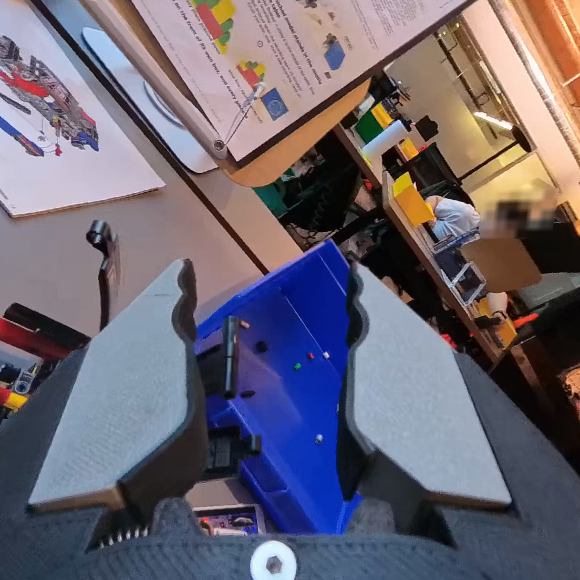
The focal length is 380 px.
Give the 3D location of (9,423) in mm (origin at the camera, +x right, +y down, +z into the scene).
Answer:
(-53, 26, 70)

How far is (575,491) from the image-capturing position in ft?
0.211

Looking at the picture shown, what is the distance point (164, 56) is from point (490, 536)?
1.683 ft

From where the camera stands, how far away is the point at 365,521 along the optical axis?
0.188 feet

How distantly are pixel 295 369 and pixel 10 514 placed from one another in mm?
428

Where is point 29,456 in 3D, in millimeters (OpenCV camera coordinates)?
(-46, 29, 64)

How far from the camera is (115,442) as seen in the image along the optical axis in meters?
0.067

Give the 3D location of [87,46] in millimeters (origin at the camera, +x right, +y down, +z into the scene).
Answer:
(-256, -303, 480)

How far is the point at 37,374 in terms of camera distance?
0.208m

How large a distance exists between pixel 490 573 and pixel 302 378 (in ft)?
1.419

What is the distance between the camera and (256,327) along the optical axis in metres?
0.455

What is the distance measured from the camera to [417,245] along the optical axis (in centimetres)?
173.3

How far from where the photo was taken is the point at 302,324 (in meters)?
0.551

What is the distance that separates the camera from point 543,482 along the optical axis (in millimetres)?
65

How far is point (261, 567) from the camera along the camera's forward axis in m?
0.049
